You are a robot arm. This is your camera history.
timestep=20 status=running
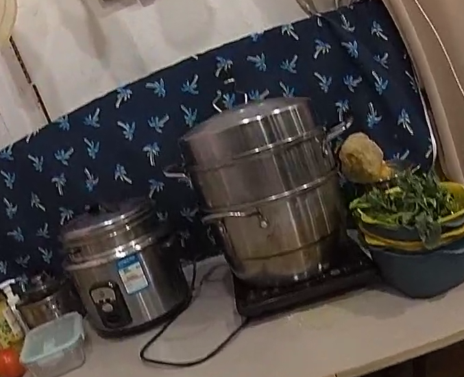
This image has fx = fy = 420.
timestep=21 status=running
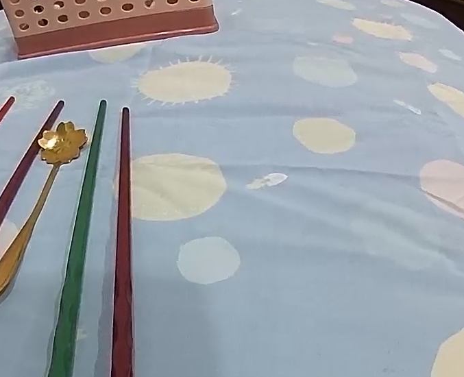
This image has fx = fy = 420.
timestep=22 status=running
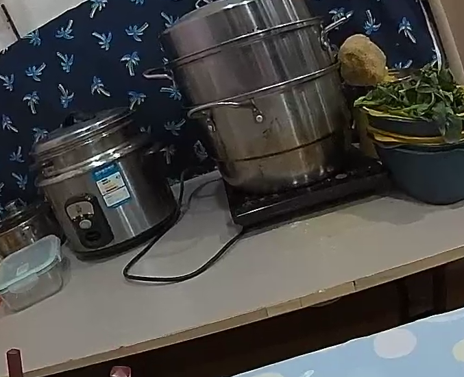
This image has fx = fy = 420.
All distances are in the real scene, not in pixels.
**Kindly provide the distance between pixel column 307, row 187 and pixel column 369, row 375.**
The real-world distance between pixel column 307, row 187 and pixel column 369, row 375 is approximately 14.5 inches.

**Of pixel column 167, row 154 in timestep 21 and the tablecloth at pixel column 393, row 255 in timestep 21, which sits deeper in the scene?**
Between pixel column 167, row 154 in timestep 21 and the tablecloth at pixel column 393, row 255 in timestep 21, the one lying at greater depth is pixel column 167, row 154 in timestep 21.

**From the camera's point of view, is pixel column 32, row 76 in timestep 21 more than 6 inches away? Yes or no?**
Yes.

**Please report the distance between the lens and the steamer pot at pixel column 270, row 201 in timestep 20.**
The scene depth at the steamer pot at pixel column 270, row 201 in timestep 20 is 28.9 inches.

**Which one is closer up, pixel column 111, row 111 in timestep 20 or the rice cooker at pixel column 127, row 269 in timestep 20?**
The nearer to the camera, of pixel column 111, row 111 in timestep 20 and the rice cooker at pixel column 127, row 269 in timestep 20, is the rice cooker at pixel column 127, row 269 in timestep 20.

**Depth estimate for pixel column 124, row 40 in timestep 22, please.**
Along the camera's viewing axis, pixel column 124, row 40 in timestep 22 is 37.5 inches out.

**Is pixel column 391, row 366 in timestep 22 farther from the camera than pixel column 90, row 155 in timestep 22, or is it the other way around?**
Seen from the camera, of pixel column 391, row 366 in timestep 22 and pixel column 90, row 155 in timestep 22 the further one is pixel column 90, row 155 in timestep 22.

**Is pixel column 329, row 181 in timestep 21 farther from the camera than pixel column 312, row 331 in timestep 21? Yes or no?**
Yes.

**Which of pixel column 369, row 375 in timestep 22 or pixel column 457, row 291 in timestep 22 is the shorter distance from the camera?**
The nearer to the camera, of pixel column 369, row 375 in timestep 22 and pixel column 457, row 291 in timestep 22, is pixel column 369, row 375 in timestep 22.

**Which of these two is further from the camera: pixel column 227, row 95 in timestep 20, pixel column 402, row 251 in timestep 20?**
Between pixel column 227, row 95 in timestep 20 and pixel column 402, row 251 in timestep 20, the one lying at greater depth is pixel column 227, row 95 in timestep 20.

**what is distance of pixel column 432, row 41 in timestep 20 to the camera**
The scene depth at pixel column 432, row 41 in timestep 20 is 36.2 inches.

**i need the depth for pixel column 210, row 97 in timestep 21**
The distance from the camera to pixel column 210, row 97 in timestep 21 is 10.5 inches.

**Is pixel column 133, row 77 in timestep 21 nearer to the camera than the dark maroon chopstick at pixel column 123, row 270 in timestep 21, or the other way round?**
Between the dark maroon chopstick at pixel column 123, row 270 in timestep 21 and pixel column 133, row 77 in timestep 21, the one closer to the camera is the dark maroon chopstick at pixel column 123, row 270 in timestep 21.

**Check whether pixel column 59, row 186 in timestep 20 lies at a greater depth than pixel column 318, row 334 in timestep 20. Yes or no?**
Yes.

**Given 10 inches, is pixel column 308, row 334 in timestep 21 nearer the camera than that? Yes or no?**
Yes.

